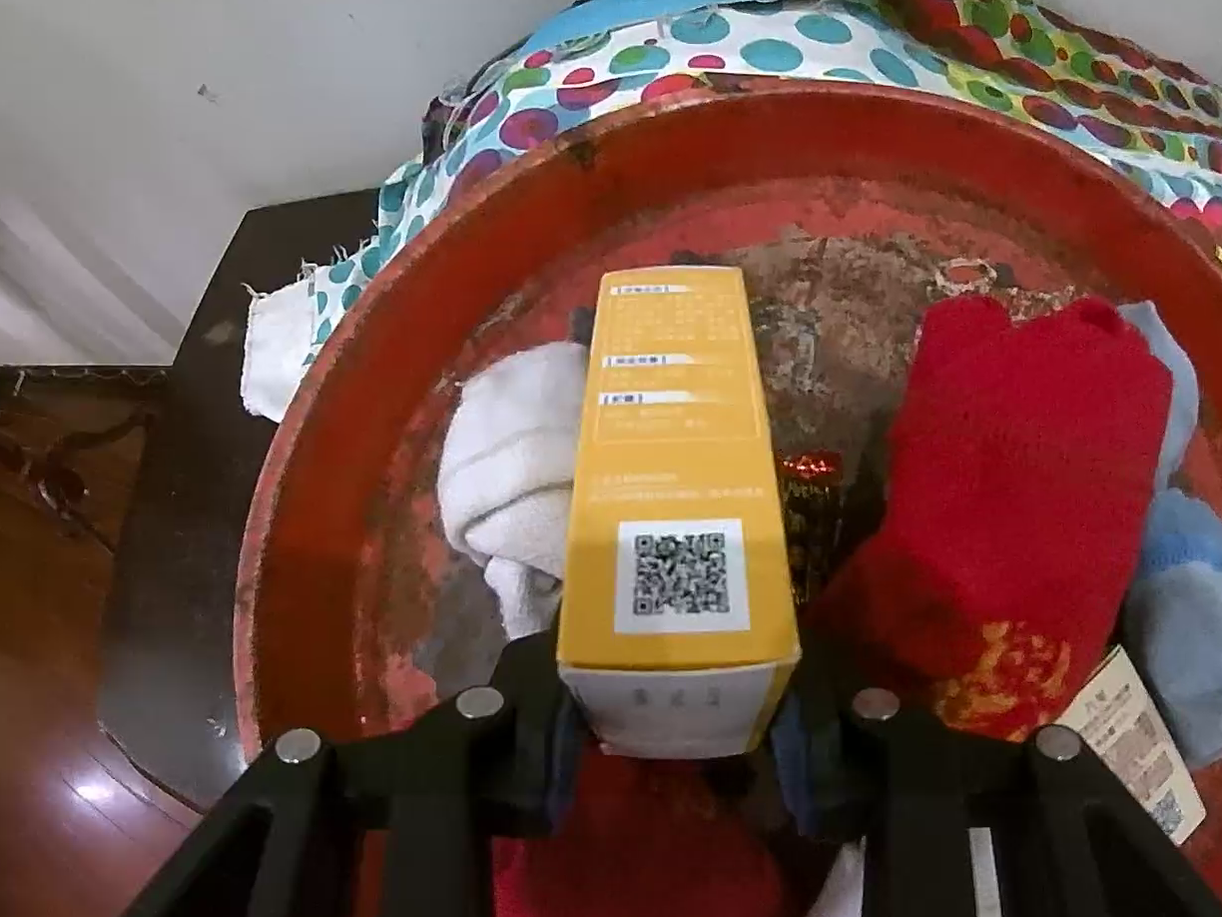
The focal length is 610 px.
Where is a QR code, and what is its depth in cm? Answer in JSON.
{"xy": [683, 577], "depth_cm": 8.1}
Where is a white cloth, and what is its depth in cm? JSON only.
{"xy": [505, 473], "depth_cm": 12.6}
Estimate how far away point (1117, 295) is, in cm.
17.6
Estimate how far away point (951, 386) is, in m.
0.102
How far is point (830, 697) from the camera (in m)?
0.079
